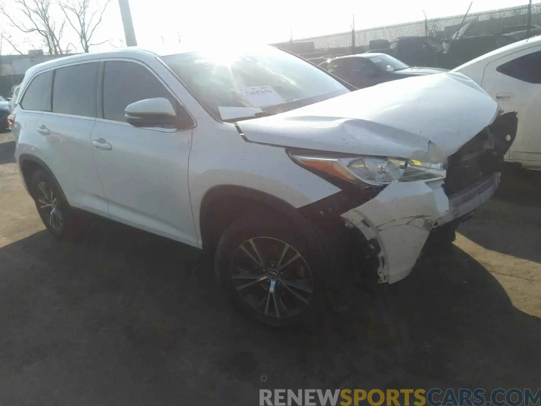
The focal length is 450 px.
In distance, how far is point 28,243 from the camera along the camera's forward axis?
16.2 feet

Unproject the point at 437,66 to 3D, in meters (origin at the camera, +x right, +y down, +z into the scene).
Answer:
(6.06, -4.95, 16.43)

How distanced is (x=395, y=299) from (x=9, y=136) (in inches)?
577

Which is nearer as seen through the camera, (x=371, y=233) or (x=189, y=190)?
(x=371, y=233)

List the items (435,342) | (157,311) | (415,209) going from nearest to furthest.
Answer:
(415,209) < (435,342) < (157,311)

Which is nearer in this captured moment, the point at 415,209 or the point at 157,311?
the point at 415,209

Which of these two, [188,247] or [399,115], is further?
[188,247]

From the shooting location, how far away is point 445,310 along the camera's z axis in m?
3.03

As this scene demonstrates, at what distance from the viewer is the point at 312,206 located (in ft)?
7.82

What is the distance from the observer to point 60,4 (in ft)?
136

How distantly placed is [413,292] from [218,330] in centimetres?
142

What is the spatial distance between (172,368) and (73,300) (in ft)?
4.45

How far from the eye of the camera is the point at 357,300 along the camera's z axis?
3.24 m

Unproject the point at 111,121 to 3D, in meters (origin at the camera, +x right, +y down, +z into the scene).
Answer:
(-1.27, -0.65, 3.58)

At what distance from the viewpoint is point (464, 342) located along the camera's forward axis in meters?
2.71

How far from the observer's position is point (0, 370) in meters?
2.88

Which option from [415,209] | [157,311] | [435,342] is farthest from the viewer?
[157,311]

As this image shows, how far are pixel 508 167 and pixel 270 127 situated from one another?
3356 millimetres

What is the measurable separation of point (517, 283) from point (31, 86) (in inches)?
191

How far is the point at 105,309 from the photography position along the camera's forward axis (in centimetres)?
346

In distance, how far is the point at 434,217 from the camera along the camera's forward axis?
2311 mm

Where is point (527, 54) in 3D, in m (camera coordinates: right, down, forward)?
(2.68, -1.54, 4.71)

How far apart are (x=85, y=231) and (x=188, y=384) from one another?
9.64 feet
